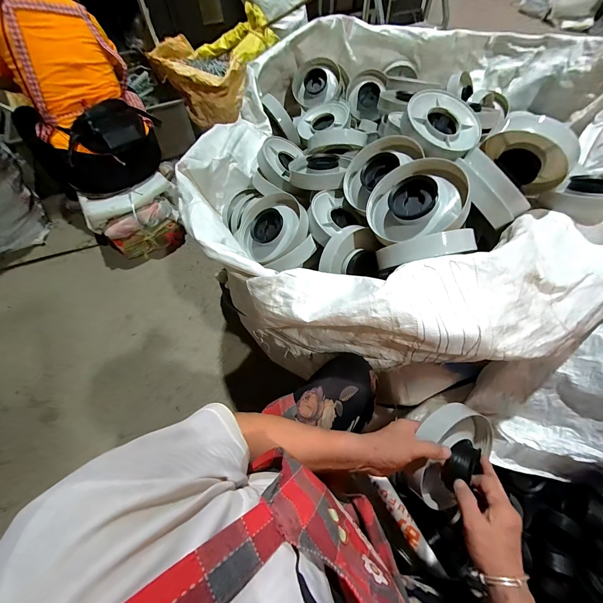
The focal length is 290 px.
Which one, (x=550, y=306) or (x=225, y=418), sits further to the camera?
(x=550, y=306)

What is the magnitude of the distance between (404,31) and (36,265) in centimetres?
178.1

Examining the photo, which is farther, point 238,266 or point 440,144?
point 440,144

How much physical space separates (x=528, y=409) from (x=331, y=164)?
671 mm

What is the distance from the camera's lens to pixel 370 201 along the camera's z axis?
516mm

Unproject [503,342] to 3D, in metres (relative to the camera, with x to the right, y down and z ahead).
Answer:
(0.290, 0.059, 0.409)

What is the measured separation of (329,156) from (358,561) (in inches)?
27.54

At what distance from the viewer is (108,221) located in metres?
1.133

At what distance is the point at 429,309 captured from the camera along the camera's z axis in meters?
0.388

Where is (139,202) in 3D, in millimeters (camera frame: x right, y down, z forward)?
(-646, -397, 1141)

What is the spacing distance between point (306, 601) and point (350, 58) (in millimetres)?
1383

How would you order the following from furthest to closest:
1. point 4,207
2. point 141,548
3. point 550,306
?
point 4,207 > point 550,306 > point 141,548

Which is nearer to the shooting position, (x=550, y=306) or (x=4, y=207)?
(x=550, y=306)

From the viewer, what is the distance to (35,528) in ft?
0.477

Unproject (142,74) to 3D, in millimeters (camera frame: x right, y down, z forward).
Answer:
(-996, -1417, 1784)

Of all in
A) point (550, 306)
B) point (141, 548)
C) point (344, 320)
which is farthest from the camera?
point (550, 306)

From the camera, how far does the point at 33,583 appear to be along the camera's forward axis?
0.412 feet

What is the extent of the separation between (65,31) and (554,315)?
1.502 meters

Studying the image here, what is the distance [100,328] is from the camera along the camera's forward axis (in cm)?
110.3

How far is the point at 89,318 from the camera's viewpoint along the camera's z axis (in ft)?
3.800

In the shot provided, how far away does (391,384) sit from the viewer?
63.2 cm

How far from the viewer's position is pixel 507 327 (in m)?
0.410

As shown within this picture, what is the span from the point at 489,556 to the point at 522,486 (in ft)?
1.353
